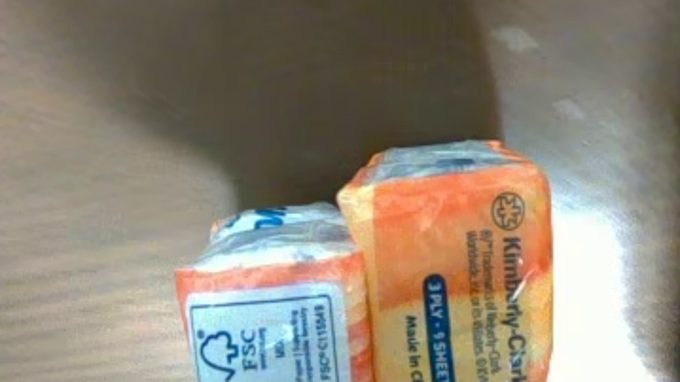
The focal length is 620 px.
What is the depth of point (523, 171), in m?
0.07
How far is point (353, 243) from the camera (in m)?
0.07
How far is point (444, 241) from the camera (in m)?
0.07
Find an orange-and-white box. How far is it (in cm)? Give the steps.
Location: (447, 203)
Opposite edges: (373, 336), (549, 332)
Size in the image = √((549 - 373)² + (336 - 332)²) = 176 px
Physical size ≈ 2.1 cm
Depth = focal length × physical size / size in the image = 620 × 2.1 / 176 = 7.4 cm
